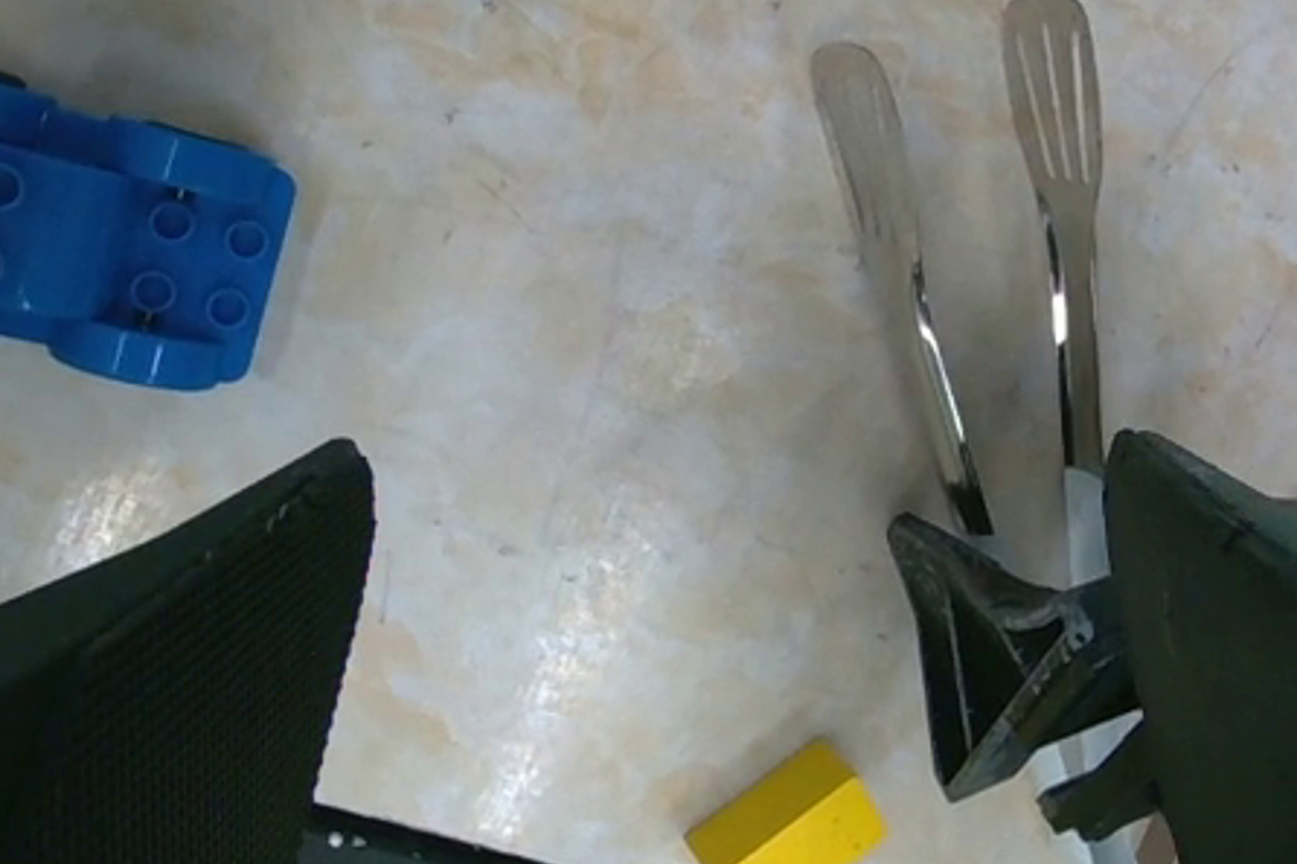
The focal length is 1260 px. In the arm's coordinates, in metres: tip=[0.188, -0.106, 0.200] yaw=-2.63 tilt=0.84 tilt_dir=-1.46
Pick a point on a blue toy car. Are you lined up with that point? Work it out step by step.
Blue toy car: at (39, 216)
Where the gripper would land if lowered straight down: (450, 300)
Offset right in the image ≈ -0.088 m
Offset up in the image ≈ 0.024 m
Image right, in the arm's axes = (cos(yaw), sin(yaw)) = (cos(-2.63), sin(-2.63)) = (-0.872, -0.490)
Image up, in the arm's axes = (-sin(yaw), cos(yaw)) = (0.490, -0.872)
Move = offset right × image right + offset up × image up = -0.088 × (-0.872, -0.490) + 0.024 × (0.490, -0.872) = (0.088, 0.022) m
Target = tip + move = (0.188, -0.106) + (0.088, 0.022) = (0.276, -0.084) m
Distance to move = √(0.088² + 0.022²) = 0.091 m
Lined up (within 0.02 m)? 0.091 ≥ 0.02, so no
